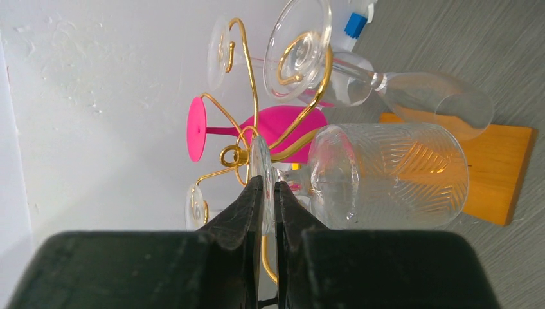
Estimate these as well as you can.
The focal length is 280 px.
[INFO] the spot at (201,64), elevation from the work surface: 29.3 cm
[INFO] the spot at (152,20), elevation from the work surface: 38.5 cm
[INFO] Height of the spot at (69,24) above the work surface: 49.6 cm
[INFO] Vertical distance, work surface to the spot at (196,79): 29.4 cm
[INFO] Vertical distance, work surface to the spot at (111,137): 43.3 cm
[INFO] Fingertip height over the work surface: 35.5 cm
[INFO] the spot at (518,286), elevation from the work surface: 0.0 cm
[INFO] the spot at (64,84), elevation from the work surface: 50.5 cm
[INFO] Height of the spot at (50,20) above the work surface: 51.8 cm
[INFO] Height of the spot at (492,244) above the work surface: 0.0 cm
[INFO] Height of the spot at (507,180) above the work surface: 2.0 cm
